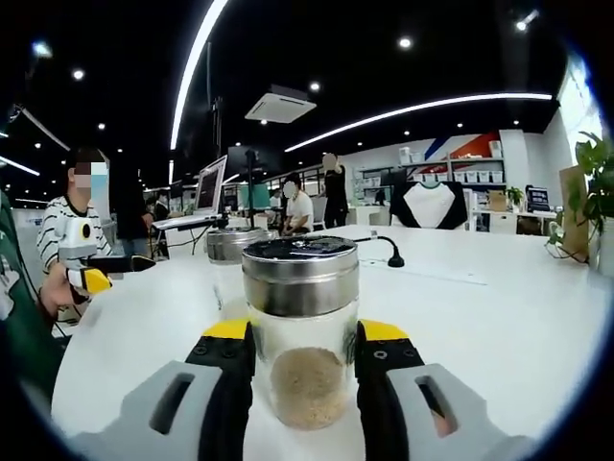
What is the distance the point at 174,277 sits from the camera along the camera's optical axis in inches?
15.36

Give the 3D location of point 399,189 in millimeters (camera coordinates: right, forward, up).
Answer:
(568, 1115, 242)

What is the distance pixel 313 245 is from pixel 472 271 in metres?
0.390

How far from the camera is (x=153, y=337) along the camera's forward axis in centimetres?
16.7

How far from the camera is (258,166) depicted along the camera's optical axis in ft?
6.652

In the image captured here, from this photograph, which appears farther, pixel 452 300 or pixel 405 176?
pixel 405 176

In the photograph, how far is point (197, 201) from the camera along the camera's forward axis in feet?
2.995

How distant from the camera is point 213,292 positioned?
1.046ft

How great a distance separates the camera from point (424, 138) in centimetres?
432.0

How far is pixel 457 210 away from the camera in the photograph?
2.898 ft

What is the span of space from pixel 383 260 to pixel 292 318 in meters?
0.413

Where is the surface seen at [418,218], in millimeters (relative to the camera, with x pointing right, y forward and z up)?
(639, 1016, 63)

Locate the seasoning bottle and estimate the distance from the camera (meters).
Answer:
[299,331], 0.074 meters

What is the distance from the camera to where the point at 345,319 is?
3.15 inches

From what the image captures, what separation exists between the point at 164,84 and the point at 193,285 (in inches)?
121.23

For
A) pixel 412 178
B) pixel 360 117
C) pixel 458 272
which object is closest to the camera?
pixel 458 272

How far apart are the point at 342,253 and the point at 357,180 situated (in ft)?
19.951
